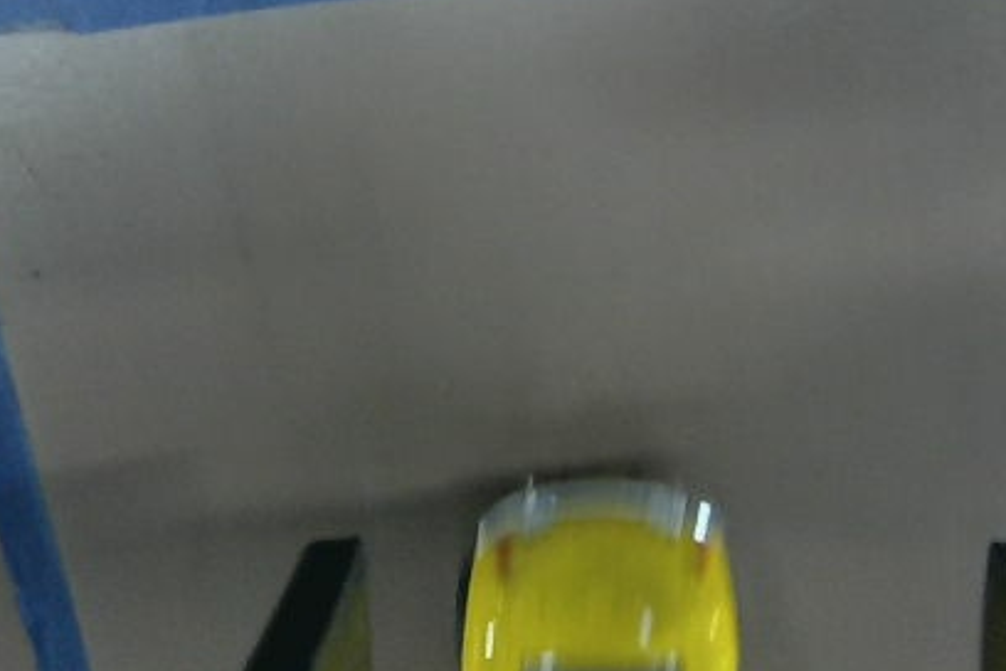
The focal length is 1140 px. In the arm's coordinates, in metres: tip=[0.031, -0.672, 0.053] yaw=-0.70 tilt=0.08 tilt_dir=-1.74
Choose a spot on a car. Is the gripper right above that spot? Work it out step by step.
Car: at (602, 632)
Spot straight below the gripper: (635, 430)
Error right in the picture ≈ -0.008 m
Error up in the picture ≈ -0.018 m
Picture right, in the arm's axes = (cos(yaw), sin(yaw)) = (cos(-0.70), sin(-0.70)) = (0.765, -0.644)
Picture up, in the arm's axes = (-sin(yaw), cos(yaw)) = (0.644, 0.765)
Move = error right × picture right + error up × picture up = -0.008 × (0.765, -0.644) + (-0.018) × (0.644, 0.765) = (-0.018, -0.009) m
Goal = tip + move = (0.031, -0.672) + (-0.018, -0.009) = (0.013, -0.681) m
Length of the move = √((-0.018)² + (-0.009)²) = 0.02012 m
Lined up (within 0.02 m)? 0.02012 ≥ 0.02, so no
